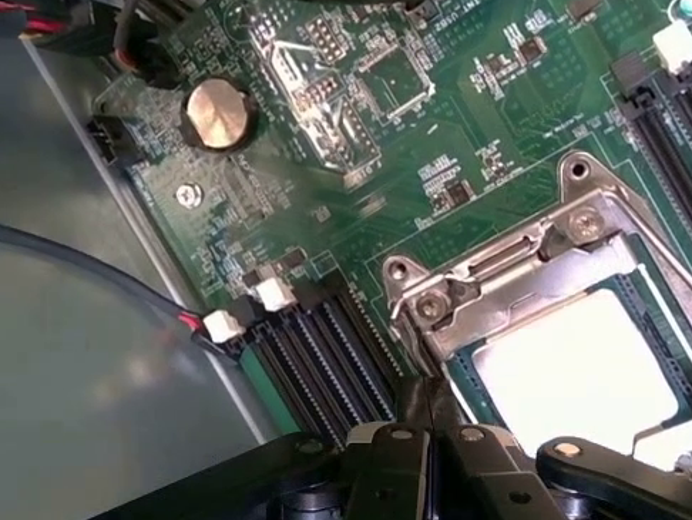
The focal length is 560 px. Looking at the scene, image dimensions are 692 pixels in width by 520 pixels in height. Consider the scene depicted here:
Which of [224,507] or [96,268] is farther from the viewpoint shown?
[96,268]

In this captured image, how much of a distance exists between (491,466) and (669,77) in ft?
0.307

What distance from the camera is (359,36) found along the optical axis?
15.2 cm

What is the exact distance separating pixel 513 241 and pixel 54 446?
0.118 m

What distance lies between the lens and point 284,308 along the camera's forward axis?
6.27 inches

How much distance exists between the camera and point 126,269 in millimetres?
169

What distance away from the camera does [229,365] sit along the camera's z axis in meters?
0.181

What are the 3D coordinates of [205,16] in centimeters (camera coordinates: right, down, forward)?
(-4.1, -7.2, 16.5)

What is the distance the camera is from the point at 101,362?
14.6cm

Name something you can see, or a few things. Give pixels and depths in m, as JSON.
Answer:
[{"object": "motherboard", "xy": [467, 108], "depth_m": 0.147}, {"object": "cpu", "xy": [593, 366], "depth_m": 0.142}]

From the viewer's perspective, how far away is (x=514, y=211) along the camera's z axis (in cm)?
14.9

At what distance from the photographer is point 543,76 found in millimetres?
139

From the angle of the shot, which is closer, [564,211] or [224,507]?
[224,507]

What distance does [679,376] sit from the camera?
137mm

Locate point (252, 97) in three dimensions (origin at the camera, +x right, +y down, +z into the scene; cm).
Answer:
(-2.7, -4.7, 16.4)

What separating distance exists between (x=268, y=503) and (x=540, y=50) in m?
0.120

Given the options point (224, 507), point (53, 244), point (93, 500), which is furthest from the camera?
point (53, 244)

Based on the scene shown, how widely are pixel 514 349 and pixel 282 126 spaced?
0.091m
